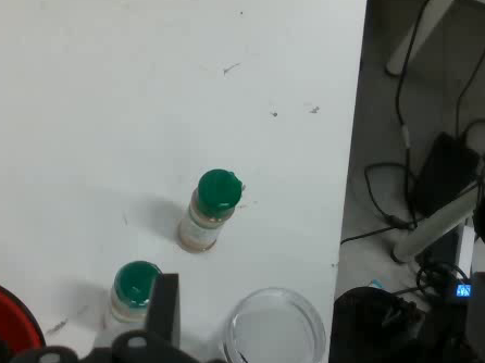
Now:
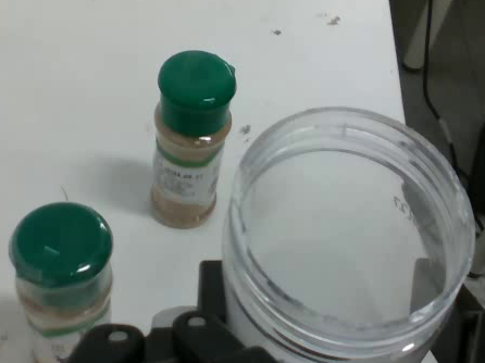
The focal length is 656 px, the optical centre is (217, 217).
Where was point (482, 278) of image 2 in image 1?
[406, 265]
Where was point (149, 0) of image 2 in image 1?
[191, 77]
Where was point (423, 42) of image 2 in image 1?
[405, 55]
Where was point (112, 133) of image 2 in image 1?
[157, 179]
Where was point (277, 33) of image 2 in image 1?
[274, 114]
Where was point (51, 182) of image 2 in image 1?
[117, 210]
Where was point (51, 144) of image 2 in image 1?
[119, 183]
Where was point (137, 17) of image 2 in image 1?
[182, 91]
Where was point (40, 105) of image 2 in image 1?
[113, 153]
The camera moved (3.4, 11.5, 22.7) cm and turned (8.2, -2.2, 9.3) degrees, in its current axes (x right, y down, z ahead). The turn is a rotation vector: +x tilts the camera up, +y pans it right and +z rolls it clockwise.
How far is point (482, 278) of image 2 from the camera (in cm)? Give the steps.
In image 1: (406, 265)
Lens distortion: small
Corrected for the turn = (406, 265) rotated by (-8.2, 2.2, -9.3) degrees = (450, 327)
Shift in y = 327 - 278 = 49 px
Pixels from centre = 327 - 217 = 110 px
Depth = (focal length × move down - pixels from centre × move ahead) / shift = (656 × 11.5 - 110 × 22.7) / 49 = (7544 - 2497) / 49 = 5047 / 49 = 103.0 cm
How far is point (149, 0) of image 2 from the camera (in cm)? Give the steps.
In image 1: (191, 77)
Lens distortion: small
Corrected for the turn = (191, 77) rotated by (-8.2, 2.2, -9.3) degrees = (202, 176)
Shift in y = 176 - 0 = 176 px
Pixels from centre = 176 - 217 = -41 px
Depth = (focal length × move down - pixels from centre × move ahead) / shift = (656 × 11.5 - (-41) × 22.7) / 176 = (7544 - (-930.7)) / 176 = 8474.7 / 176 = 48.2 cm
